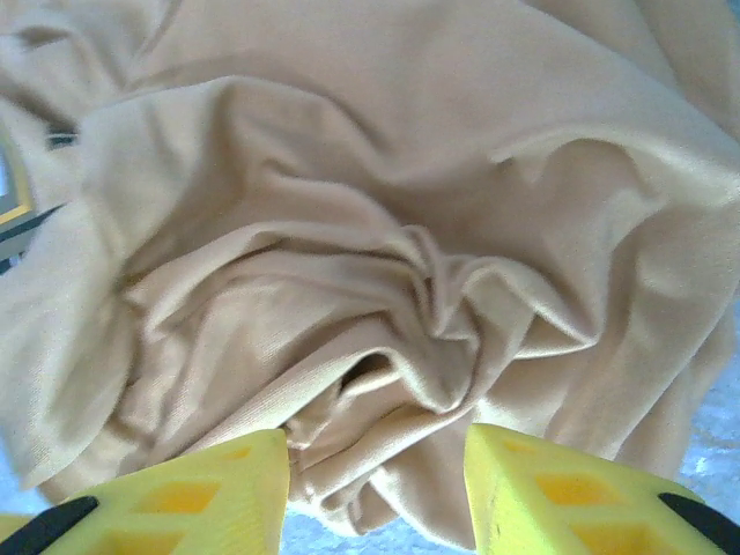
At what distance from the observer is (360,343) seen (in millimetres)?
124

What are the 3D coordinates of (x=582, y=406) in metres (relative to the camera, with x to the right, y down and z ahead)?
(0.067, 0.041, 0.142)

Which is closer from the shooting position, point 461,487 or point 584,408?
point 584,408

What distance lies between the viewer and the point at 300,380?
0.12 meters

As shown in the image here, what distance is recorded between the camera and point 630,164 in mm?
127

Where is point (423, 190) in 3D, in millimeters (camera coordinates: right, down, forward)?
(17, -28, 144)

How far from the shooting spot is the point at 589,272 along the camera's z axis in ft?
0.42

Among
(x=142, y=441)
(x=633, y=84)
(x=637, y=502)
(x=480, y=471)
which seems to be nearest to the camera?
(x=637, y=502)

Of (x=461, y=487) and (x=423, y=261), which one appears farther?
(x=461, y=487)

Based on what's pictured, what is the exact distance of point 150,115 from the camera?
5.25 inches

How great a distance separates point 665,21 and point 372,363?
4.91 inches

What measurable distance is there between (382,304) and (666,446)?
0.10m

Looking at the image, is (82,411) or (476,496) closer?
(476,496)

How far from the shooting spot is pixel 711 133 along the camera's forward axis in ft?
0.38

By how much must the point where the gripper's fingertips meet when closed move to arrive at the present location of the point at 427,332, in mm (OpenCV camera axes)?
(16, -19, 42)

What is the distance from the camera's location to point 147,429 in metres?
0.14

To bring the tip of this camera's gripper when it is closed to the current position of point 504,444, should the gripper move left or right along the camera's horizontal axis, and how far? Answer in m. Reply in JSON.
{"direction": "right", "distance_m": 0.023}

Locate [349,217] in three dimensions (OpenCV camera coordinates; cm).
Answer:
(-0.6, -1.8, 13.5)

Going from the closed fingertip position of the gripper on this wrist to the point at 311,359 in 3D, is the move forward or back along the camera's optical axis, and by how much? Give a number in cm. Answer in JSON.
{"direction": "forward", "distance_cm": 3.1}

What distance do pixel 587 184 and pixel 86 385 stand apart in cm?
16.0

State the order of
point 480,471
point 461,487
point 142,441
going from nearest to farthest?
point 480,471 < point 142,441 < point 461,487

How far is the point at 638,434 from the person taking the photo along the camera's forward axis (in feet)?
0.46

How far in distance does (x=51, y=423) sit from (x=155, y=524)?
0.332 feet

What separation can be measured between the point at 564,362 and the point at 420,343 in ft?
0.16

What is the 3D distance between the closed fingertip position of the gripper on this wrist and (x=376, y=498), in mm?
90

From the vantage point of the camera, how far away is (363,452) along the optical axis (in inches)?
5.60

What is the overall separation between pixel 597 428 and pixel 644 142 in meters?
0.09
